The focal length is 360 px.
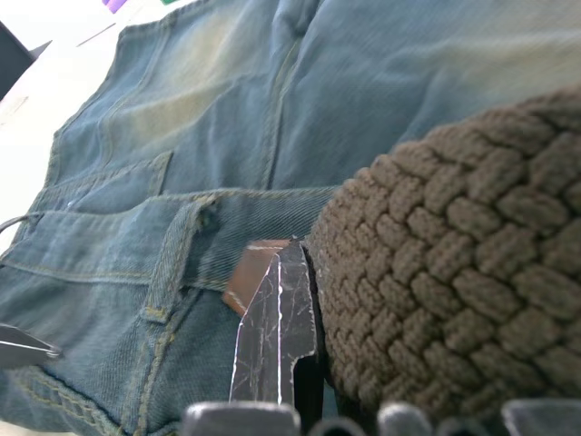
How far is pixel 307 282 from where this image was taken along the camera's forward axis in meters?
0.076

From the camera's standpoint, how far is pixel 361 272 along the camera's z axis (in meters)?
0.064

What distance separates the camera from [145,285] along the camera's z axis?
183 mm

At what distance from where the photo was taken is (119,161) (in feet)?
0.894

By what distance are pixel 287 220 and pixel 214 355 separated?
64 mm

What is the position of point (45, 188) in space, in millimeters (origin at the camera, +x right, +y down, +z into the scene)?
(-227, -25, 326)

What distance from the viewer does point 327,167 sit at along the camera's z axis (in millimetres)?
162

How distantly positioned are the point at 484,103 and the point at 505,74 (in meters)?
0.015

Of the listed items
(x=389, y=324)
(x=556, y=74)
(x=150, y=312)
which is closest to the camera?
(x=389, y=324)

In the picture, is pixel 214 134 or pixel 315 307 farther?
pixel 214 134

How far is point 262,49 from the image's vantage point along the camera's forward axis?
0.244 meters

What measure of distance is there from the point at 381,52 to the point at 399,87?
0.030 meters

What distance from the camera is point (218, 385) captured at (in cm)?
13.8

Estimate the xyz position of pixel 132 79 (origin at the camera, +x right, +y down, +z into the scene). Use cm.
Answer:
(-15.4, -13.3, 34.5)

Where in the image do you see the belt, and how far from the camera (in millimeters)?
[454,273], 56 millimeters

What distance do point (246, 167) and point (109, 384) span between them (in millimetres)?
124

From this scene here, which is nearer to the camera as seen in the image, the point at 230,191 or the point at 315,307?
the point at 315,307

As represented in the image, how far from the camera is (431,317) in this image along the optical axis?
5.8 centimetres
